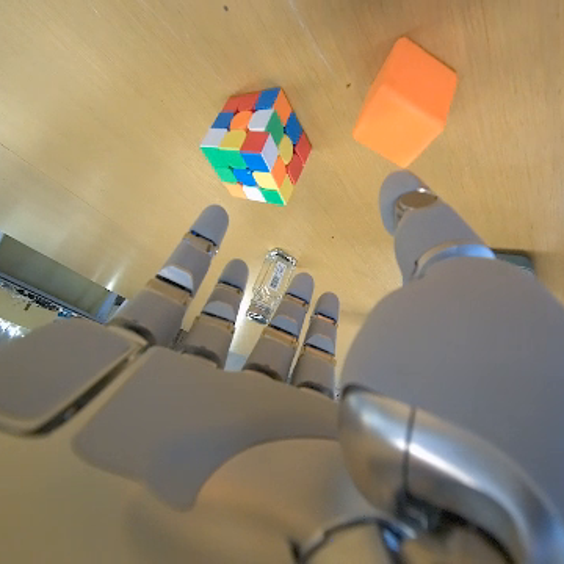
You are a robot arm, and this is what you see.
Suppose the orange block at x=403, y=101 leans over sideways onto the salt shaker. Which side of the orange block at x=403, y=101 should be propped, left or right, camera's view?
Left
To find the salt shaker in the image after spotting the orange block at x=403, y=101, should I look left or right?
Left
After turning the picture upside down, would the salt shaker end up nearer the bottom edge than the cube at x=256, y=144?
No
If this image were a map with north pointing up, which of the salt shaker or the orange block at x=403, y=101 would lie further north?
The orange block
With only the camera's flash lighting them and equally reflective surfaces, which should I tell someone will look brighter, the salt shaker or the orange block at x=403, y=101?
The orange block
